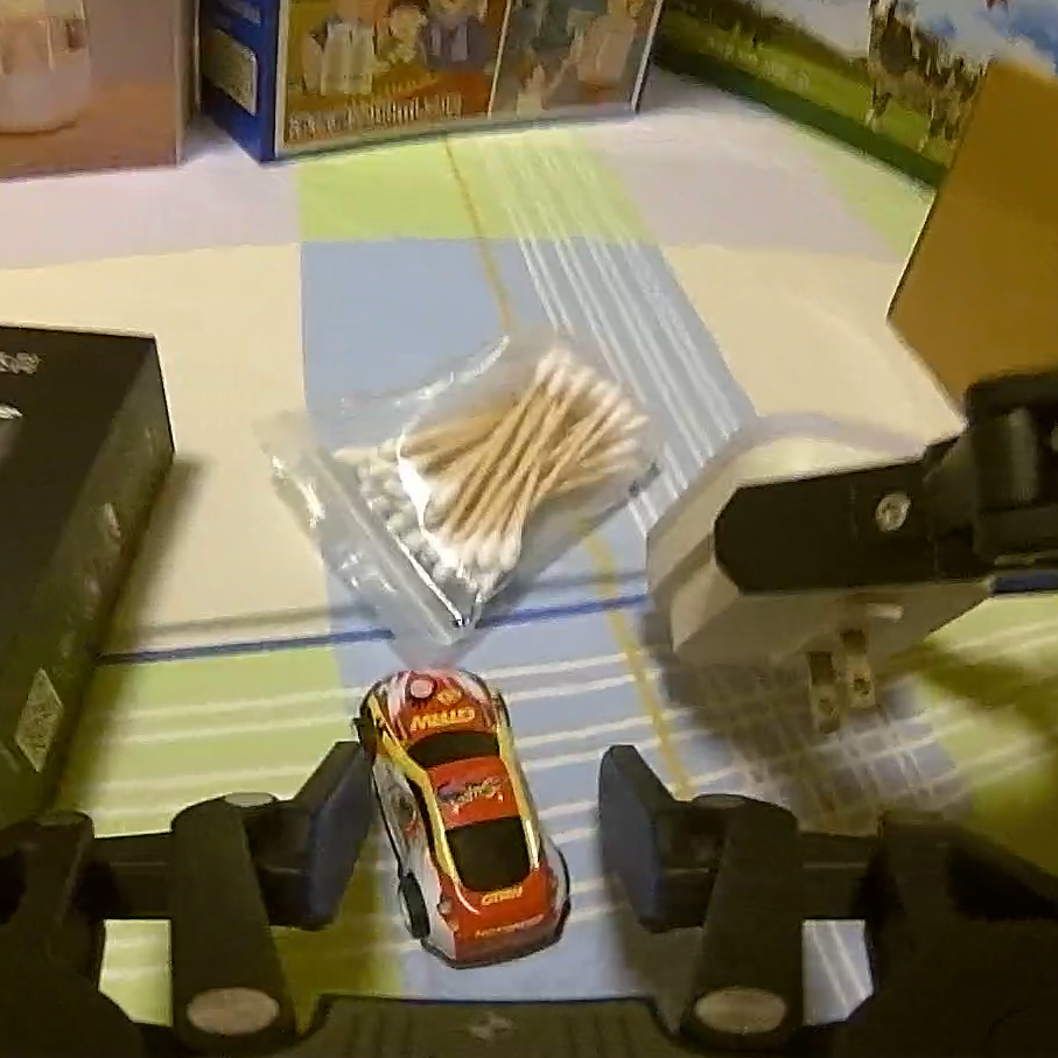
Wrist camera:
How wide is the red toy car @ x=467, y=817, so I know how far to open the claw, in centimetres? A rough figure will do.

Approx. 3 cm.

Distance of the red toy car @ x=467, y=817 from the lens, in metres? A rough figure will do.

Approx. 0.15 m.

